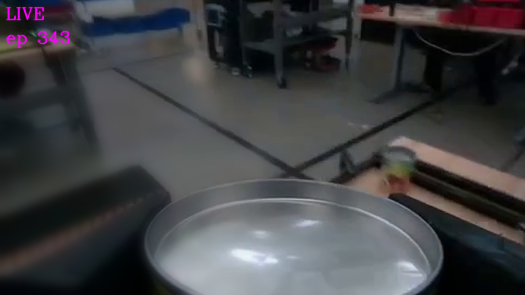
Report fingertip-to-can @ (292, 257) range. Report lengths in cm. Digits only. 2.0
